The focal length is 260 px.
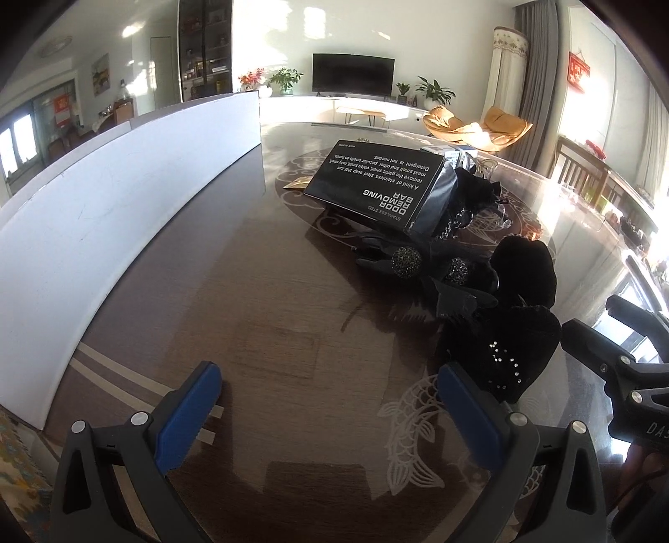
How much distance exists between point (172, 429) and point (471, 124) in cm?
207.4

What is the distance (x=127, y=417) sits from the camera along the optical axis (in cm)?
9.0

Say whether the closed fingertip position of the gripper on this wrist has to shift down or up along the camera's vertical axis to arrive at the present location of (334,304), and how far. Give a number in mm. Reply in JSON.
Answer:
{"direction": "up", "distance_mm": 26}

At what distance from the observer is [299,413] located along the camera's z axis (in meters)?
0.11

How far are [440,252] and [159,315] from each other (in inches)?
6.90

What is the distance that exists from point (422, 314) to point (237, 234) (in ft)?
0.49

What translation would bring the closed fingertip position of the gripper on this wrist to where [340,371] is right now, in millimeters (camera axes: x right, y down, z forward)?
(6, 5, -12)

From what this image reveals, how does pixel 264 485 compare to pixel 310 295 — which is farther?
pixel 310 295

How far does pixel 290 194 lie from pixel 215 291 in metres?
0.14

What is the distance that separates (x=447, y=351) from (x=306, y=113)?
295.6 cm

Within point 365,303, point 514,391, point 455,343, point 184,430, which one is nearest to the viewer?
point 184,430

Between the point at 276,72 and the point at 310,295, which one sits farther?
the point at 276,72

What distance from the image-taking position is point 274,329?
134 millimetres

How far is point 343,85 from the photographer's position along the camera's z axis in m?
2.16

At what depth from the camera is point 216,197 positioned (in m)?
0.24

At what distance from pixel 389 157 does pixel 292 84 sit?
308.9 centimetres

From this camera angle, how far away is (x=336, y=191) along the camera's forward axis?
176mm

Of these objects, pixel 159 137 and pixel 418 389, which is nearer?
pixel 418 389

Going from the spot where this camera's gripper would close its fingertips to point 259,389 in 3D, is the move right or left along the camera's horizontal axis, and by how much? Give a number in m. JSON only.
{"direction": "left", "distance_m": 0.033}

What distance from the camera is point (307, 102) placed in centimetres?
223.1

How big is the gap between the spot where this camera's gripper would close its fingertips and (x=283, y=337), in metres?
0.03

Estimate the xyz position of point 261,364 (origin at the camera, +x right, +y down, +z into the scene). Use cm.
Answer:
(-3.4, 3.7, 12.1)

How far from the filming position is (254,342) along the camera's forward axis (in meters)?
0.13

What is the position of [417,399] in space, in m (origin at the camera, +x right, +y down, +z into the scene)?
(0.042, 0.052, 0.109)

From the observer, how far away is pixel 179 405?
0.230 ft

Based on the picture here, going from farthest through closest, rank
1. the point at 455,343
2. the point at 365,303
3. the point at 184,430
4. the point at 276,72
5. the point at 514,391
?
the point at 276,72, the point at 365,303, the point at 455,343, the point at 514,391, the point at 184,430

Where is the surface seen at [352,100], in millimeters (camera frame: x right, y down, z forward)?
(245, -1970, 2141)
